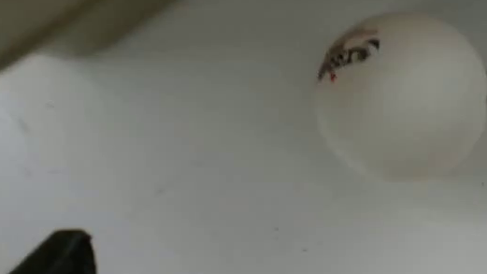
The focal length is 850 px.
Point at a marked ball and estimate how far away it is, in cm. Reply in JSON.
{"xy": [401, 97], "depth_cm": 19.3}
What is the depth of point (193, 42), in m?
0.24
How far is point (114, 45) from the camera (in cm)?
24.4
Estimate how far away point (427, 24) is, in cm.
20.4
